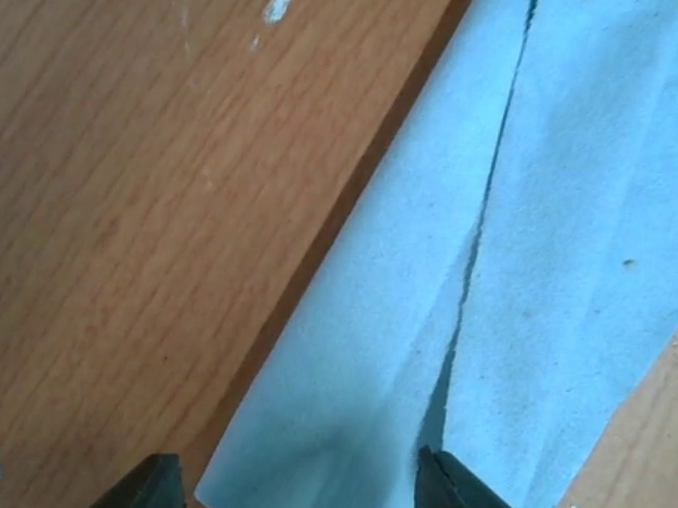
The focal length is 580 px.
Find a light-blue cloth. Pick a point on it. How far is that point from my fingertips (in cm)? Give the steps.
Where the fingertips would meet: pixel (298, 489), depth ≈ 9.5 cm
Light-blue cloth: pixel (573, 174), depth ≈ 11.0 cm
Ahead = object depth − fingertip depth = 11.0 − 9.5 = 1.5 cm
Right of the fingertips ≈ 5.2 cm
Down from the fingertips ≈ -5.4 cm
Distance = √(ahead² + right² + down²) = √(1.5² + 5.2² + (-5.4)²) = 7.6 cm
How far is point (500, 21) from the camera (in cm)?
10.9
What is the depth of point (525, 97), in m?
0.109
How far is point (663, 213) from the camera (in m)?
0.110
